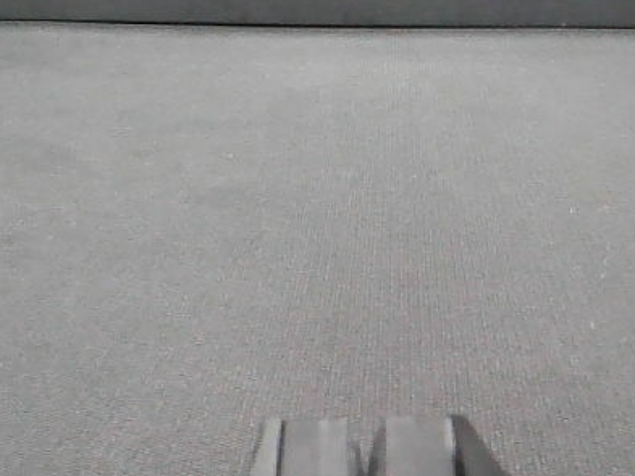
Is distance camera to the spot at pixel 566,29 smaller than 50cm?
No.
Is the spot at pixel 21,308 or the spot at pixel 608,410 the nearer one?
The spot at pixel 608,410 is in front.
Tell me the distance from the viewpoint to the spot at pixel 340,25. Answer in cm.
Depth: 95.6cm.
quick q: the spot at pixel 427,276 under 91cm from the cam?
Yes.
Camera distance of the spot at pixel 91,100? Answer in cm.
About 69.8cm from the camera.
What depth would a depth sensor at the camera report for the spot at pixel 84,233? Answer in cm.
The camera is 47.8cm from the spot at pixel 84,233.
